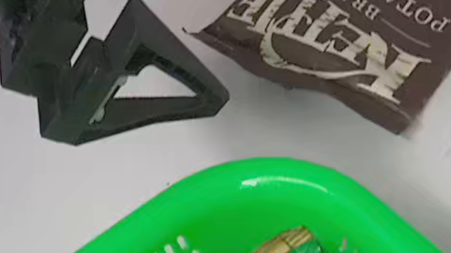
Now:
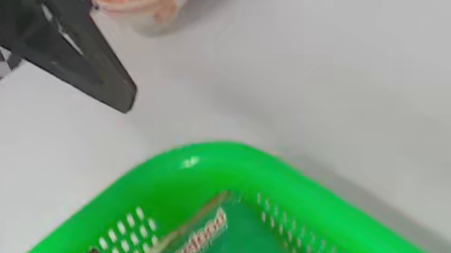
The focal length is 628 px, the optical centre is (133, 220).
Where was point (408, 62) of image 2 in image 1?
out of view
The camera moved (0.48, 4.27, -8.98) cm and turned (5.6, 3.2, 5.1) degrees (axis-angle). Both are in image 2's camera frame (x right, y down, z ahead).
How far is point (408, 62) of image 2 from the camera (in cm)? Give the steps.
Same point in image 1: out of view, so can't triangulate
Depth ≈ 52.0 cm
